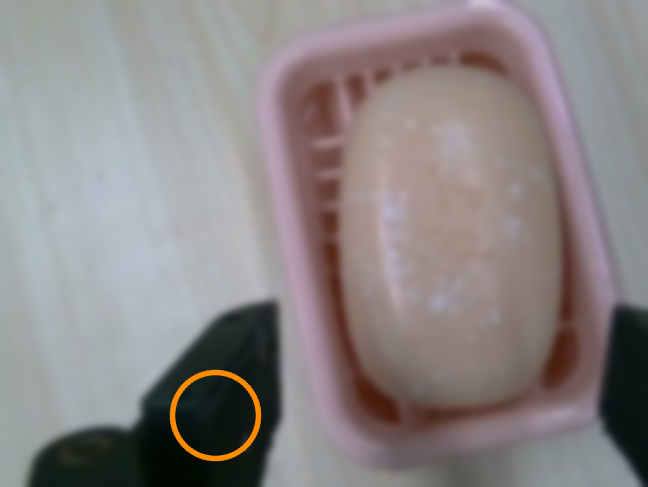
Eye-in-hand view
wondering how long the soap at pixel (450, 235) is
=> 3.5 inches
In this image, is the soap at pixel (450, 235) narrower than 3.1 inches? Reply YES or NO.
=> YES
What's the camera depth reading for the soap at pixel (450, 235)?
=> 5.2 inches
